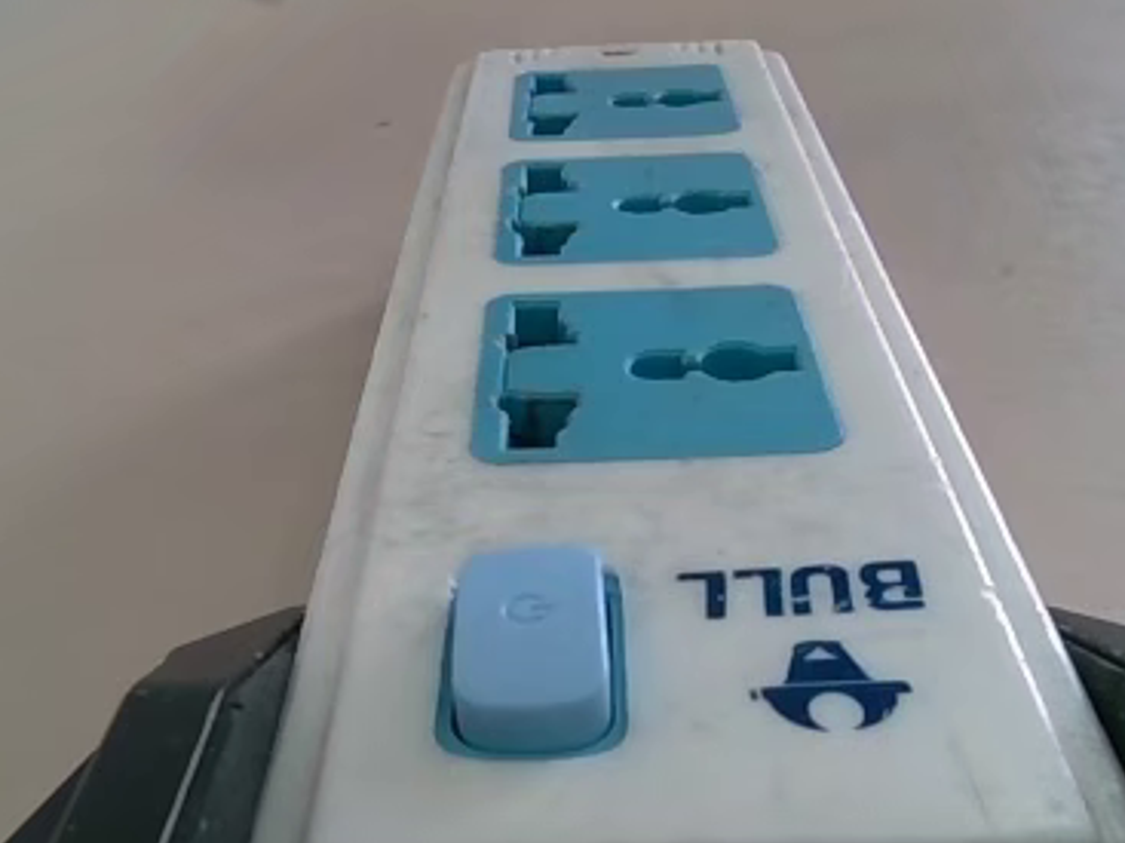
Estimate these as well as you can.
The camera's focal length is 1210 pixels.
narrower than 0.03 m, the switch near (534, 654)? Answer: yep
